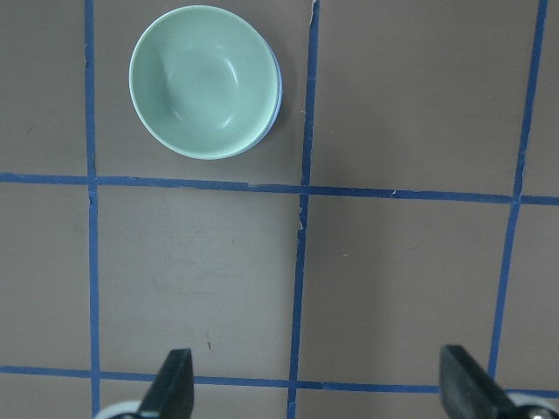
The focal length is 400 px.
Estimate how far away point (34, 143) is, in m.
0.455
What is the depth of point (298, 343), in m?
0.488
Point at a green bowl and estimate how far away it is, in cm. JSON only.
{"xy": [206, 76], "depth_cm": 43.2}
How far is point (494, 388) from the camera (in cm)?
11.4
